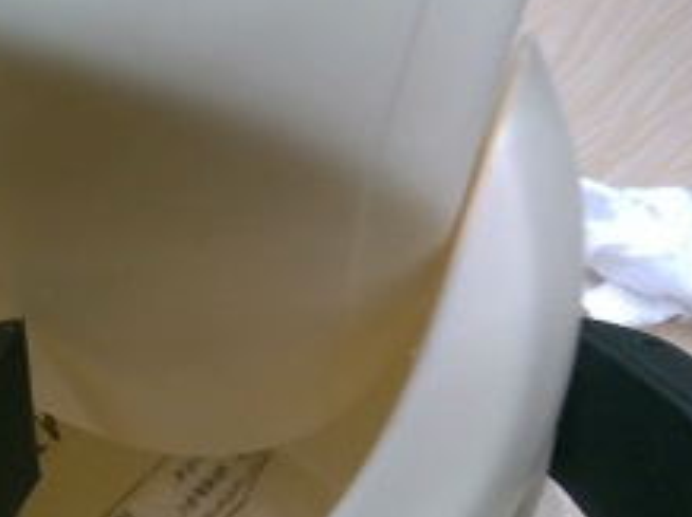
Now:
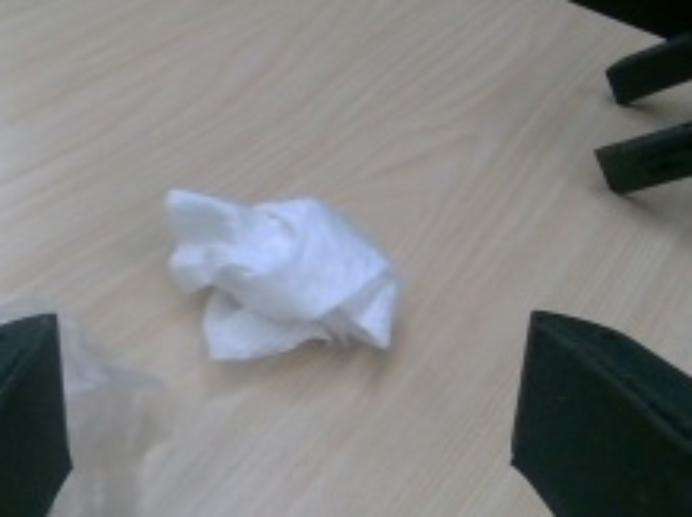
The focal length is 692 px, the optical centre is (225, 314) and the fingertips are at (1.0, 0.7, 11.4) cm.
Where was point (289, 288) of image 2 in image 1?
[677, 268]
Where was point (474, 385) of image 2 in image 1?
out of view
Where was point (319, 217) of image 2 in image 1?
out of view
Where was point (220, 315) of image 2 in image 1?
[590, 285]
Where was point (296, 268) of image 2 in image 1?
[685, 251]
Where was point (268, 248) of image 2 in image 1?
[648, 231]
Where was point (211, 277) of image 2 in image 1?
[591, 252]
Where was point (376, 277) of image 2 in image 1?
out of view
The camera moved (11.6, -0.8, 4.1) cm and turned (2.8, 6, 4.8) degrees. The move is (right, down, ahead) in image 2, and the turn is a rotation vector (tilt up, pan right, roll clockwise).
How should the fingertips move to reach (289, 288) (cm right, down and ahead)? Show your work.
Same point in image 1: (677, 268)
Lens distortion: small
Without the rotation = (677, 268) rotated by (-2.8, -6, -4.8) degrees = (575, 271)
Shift in x = 575 − 289 = 286 px
Pixels from centre = 575 − 225 = 350 px
Depth = (focal length × move right − pixels from centre × move ahead) ÷ shift = (692 × 11.6 − 350 × 4.1) ÷ 286 = (8027.2 − 1435) ÷ 286 = 6592.2 ÷ 286 = 23.0 cm
Right of the camera = (x − centre x) × depth ÷ focal length = (289 − 225) × 23.0 ÷ 692 = 2.1 cm
Down from the camera = (y − centre y) × depth ÷ focal length = (288 − 314) × 23.0 ÷ 692 = -0.9 cm
Offset = (right, down, depth) − fingertips = (2.1, -0.9, 23.0) − (1.0, 0.7, 11.4) = (1.1, -1.6, 11.6) cm
Between the fingers? no
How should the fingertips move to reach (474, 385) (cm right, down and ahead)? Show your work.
Same point in image 1: out of view, so can't triangulate
Depth by eye ≈ 24.6 cm
Right of the camera = (x − centre x) × depth ÷ focal length = (474 − 225) × 24.6 ÷ 692 = 8.9 cm
Down from the camera = (y − centre y) × depth ÷ focal length = (385 − 314) × 24.6 ÷ 692 = 2.5 cm
Offset = (right, down, depth) − fingertips = (8.9, 2.5, 24.6) − (1.0, 0.7, 11.4) = (7.9, 1.8, 13.2) cm
Between the fingers? no
